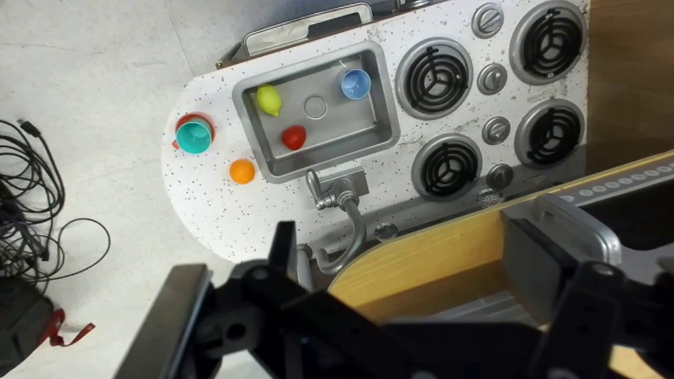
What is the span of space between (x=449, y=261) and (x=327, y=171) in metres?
0.271

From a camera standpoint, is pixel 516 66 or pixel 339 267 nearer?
pixel 339 267

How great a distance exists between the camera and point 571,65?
0.656 meters

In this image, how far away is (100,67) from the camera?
1.059 m

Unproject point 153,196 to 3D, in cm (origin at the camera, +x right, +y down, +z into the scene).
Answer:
(-57.9, 2.1, 122.4)

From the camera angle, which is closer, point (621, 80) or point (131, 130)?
point (621, 80)

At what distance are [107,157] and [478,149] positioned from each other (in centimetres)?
104.6

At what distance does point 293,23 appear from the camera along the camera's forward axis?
69.9 centimetres

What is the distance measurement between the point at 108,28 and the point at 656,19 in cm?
117.2

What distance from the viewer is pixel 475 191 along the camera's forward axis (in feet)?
2.397

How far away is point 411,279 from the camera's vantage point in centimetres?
49.0

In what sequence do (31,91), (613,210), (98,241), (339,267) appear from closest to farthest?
(613,210), (339,267), (31,91), (98,241)

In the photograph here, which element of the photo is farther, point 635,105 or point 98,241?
point 98,241

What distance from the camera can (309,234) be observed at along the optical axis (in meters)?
0.721

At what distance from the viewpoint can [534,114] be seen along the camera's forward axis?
687mm

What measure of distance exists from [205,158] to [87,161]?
28.95 inches

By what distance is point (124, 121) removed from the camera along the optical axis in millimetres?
1124

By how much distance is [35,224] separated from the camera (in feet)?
3.919

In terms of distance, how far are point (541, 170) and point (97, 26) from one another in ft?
3.711

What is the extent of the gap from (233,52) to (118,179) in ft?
2.147

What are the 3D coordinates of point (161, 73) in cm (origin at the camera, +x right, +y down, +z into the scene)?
(-49.1, -32.7, 108.9)

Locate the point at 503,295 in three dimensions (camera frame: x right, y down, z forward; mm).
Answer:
(222, 141, 515)

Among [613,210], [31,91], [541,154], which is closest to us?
[613,210]
